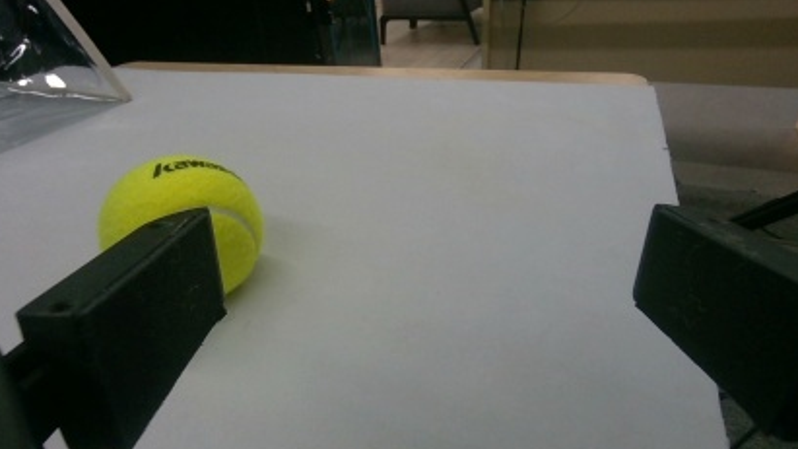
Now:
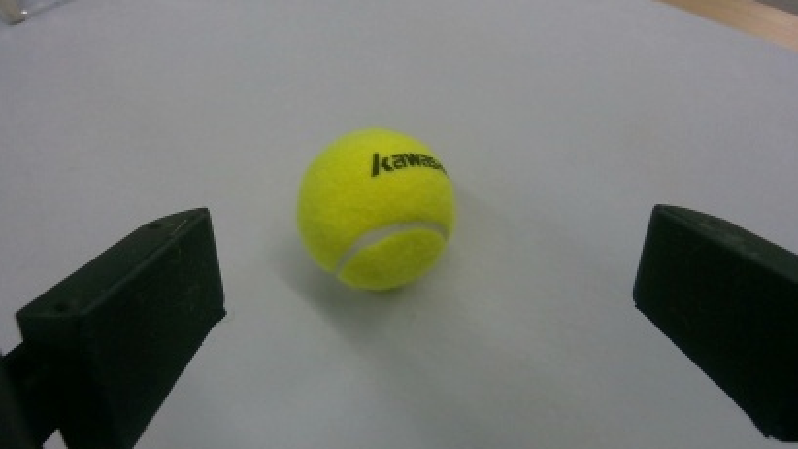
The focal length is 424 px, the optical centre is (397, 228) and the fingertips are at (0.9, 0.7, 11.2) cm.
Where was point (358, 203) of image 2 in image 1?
[141, 199]
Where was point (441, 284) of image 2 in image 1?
[276, 291]
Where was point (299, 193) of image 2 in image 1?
[96, 221]
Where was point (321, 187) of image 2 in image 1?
[110, 202]
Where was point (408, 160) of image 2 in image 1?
[191, 164]
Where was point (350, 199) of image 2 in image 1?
[134, 199]
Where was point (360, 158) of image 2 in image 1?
[143, 169]
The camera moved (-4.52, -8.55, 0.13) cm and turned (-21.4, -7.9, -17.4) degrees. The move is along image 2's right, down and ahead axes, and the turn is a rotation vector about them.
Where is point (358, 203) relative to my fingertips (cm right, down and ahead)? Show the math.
Match in image 1: (141, 199)
Lens distortion: small
Corrected for the turn = (141, 199) rotated by (21.4, 7.9, 17.4) degrees = (233, -37)
Disparity in y = -37 - 203 = -240 px
Pixels from centre = -37 - 228 = -265 px
Depth = (focal length * move down - pixels from centre * move ahead) / disparity = (424 * (-8.55) - (-265) * 0.13) / (-240) = (-3625.2 - (-34.45)) / (-240) = -3590.75 / (-240) = 15.0 cm
Right of the camera = (x - centre x) * depth / focal length = (358 - 397) * 15.0 / 424 = -1.4 cm
Down from the camera = (y - centre y) * depth / focal length = (203 - 228) * 15.0 / 424 = -0.9 cm
From the fingertips = (right, down, depth) - fingertips = (-1.4, -0.9, 15.0) - (0.9, 0.7, 11.2) = (-2.3, -1.6, 3.8) cm
Is that point where the fingertips would close? no
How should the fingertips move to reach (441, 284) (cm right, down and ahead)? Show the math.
Match in image 1: (276, 291)
Lens distortion: small
Corrected for the turn = (276, 291) rotated by (21.4, 7.9, 17.4) degrees = (345, 102)
Disparity in y = 102 - 284 = -182 px
Pixels from centre = 102 - 228 = -126 px
Depth = (focal length * move down - pixels from centre * move ahead) / disparity = (424 * (-8.55) - (-126) * 0.13) / (-182) = (-3625.2 - (-16.38)) / (-182) = -3608.82 / (-182) = 19.8 cm
Right of the camera = (x - centre x) * depth / focal length = (441 - 397) * 19.8 / 424 = 2.1 cm
Down from the camera = (y - centre y) * depth / focal length = (284 - 228) * 19.8 / 424 = 2.6 cm
From the fingertips = (right, down, depth) - fingertips = (2.1, 2.6, 19.8) - (0.9, 0.7, 11.2) = (1.2, 1.9, 8.6) cm
Is that point where the fingertips would close? no
